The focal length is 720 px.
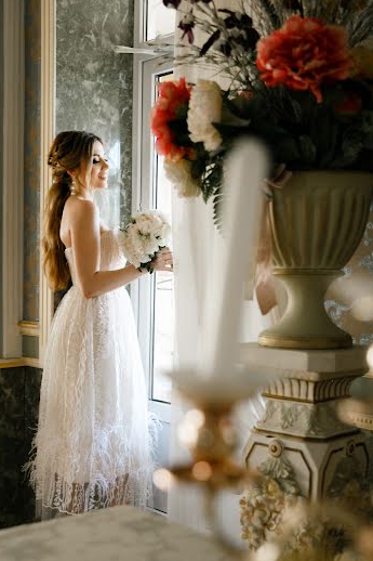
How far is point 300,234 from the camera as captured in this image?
149cm

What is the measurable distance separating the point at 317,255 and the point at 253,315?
2.43 feet

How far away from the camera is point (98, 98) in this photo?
358 cm

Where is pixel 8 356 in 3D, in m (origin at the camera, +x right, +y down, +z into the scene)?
(-0.90, 0.38, 3.63)

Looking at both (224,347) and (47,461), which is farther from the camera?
(47,461)

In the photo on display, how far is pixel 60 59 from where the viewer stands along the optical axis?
344 cm

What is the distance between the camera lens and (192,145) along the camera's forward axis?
1590 mm

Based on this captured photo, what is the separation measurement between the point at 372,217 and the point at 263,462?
29.3 inches

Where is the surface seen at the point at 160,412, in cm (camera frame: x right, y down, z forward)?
(-13, 64, 350)

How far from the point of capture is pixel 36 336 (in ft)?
11.7

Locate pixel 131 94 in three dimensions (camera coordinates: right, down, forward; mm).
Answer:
(-281, -944, 3696)

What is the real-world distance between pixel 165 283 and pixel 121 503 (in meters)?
1.06

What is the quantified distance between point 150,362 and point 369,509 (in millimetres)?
2103

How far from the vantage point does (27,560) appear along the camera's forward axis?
0.60 meters

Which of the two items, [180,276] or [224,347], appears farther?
[180,276]

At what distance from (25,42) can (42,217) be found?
0.93m

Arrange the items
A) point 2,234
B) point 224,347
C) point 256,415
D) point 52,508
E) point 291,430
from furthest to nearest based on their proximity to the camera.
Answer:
point 2,234, point 52,508, point 256,415, point 291,430, point 224,347

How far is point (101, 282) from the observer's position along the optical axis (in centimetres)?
302

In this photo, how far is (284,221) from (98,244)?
167 cm

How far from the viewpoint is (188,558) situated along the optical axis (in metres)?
0.61

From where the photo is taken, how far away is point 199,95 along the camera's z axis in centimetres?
143

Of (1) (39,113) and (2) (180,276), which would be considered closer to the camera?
(2) (180,276)

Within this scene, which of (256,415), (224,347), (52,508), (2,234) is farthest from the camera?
(2,234)
